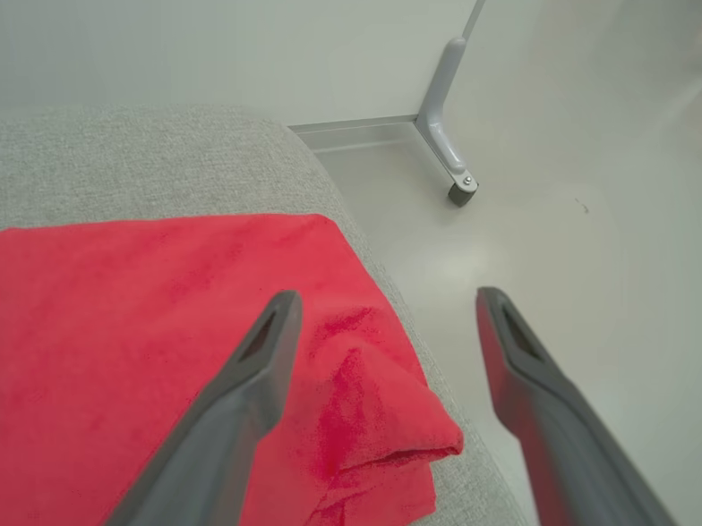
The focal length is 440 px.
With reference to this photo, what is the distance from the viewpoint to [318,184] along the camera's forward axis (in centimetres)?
32.3

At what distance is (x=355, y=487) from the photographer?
178mm

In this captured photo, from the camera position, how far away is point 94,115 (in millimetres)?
313

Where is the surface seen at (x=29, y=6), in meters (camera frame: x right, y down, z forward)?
(-0.358, -0.286, 0.494)

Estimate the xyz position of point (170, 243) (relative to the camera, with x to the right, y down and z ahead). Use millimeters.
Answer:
(-78, -8, 196)

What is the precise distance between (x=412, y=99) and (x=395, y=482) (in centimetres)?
80.2

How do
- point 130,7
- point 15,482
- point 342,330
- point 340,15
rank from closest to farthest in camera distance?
point 15,482
point 342,330
point 130,7
point 340,15

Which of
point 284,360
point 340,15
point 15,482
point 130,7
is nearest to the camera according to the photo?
point 284,360

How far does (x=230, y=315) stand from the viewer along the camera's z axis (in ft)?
0.58

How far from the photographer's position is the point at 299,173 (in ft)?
1.07

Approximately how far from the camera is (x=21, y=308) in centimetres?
16.1

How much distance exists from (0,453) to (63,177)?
18.5 cm

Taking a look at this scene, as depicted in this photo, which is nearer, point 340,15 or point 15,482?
point 15,482

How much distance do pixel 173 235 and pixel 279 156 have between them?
152 millimetres

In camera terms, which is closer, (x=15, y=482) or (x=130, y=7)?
(x=15, y=482)

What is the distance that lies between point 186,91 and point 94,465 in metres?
0.63

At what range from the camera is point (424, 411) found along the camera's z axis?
7.09 inches

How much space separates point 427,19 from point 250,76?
307 mm

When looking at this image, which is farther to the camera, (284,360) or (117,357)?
(117,357)

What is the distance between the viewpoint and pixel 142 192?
0.908 feet

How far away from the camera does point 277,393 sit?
3.44 inches

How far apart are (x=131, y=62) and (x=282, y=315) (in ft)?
2.07

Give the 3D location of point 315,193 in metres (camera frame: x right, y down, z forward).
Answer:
(-0.024, -0.049, 0.314)
